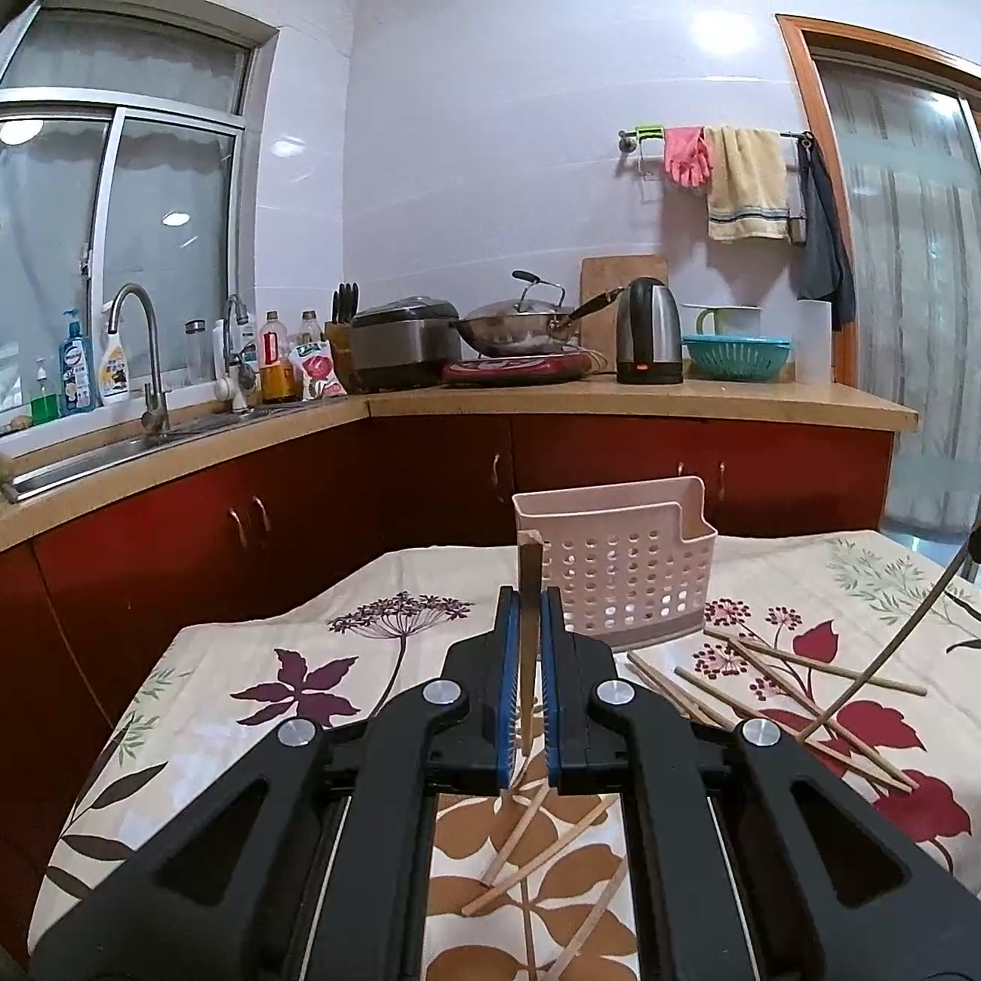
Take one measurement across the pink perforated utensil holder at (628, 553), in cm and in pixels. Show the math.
Actual size ≈ 15.6 cm
Edges: (611, 484), (628, 647)
Size in pixels = √((628 − 611)² + (647 − 484)²) = 164 px
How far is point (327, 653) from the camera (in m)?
0.418
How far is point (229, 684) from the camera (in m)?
0.357
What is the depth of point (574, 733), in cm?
6.8
